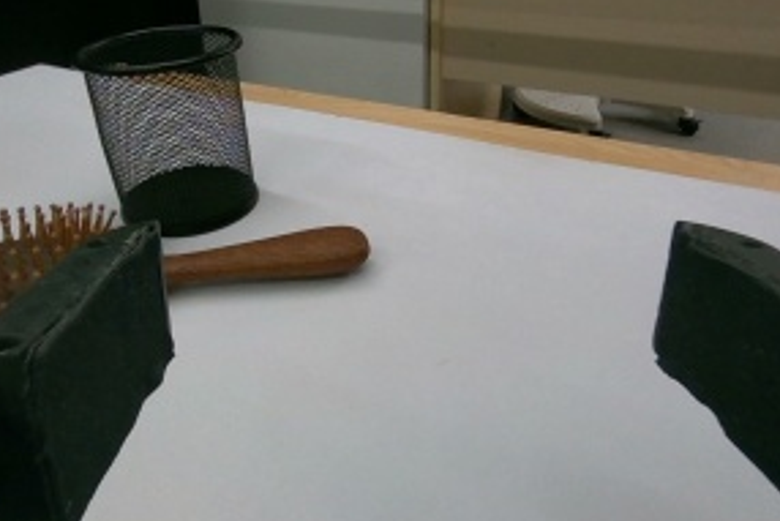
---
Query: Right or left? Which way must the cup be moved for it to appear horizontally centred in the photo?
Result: Right
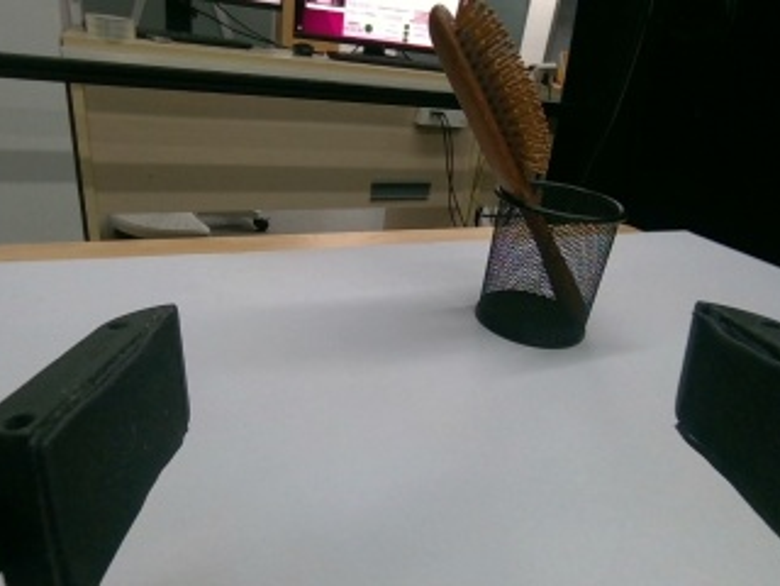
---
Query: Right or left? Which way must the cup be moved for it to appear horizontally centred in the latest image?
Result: Left
